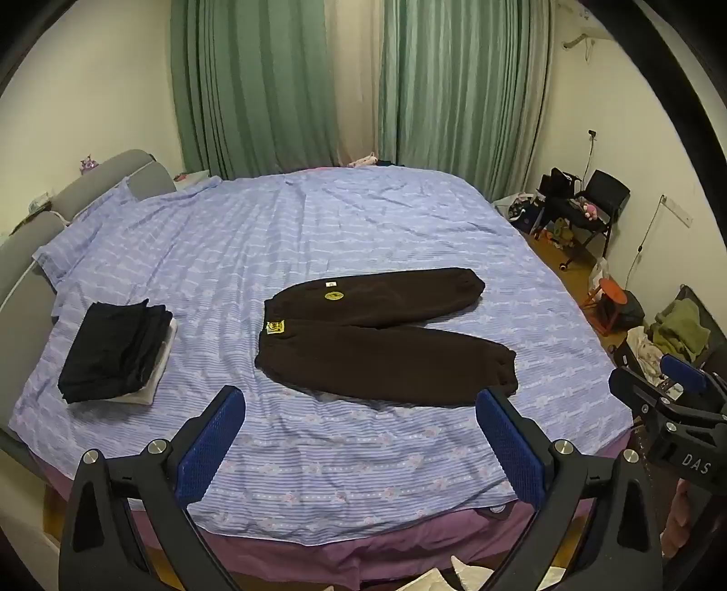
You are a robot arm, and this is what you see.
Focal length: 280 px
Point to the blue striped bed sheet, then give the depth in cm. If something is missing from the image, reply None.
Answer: (318, 227), 89.8 cm
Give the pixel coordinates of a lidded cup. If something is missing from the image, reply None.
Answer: None
